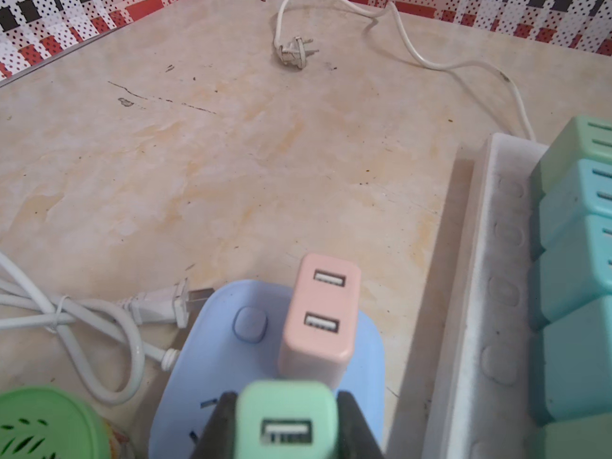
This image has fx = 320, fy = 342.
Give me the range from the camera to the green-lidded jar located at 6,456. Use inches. approx. 4.2 in
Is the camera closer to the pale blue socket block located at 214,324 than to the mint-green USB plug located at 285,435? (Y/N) N
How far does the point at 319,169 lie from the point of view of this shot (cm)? approx. 27.8 cm
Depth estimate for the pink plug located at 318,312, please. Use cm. approx. 11.8 cm
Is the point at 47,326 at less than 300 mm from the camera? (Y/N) Y
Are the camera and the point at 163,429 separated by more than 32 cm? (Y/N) N
